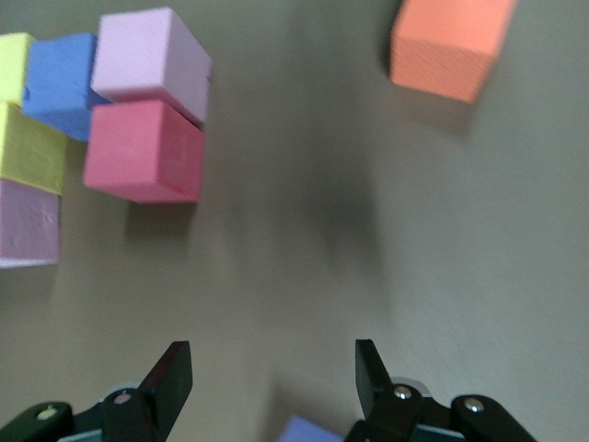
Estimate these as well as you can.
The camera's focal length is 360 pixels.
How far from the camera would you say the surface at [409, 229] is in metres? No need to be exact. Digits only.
0.25

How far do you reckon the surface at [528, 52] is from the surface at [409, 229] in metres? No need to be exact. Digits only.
0.15

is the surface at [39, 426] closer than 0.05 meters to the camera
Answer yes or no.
No

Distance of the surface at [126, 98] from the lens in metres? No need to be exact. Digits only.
0.26

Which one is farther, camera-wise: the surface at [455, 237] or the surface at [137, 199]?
surface at [137, 199]

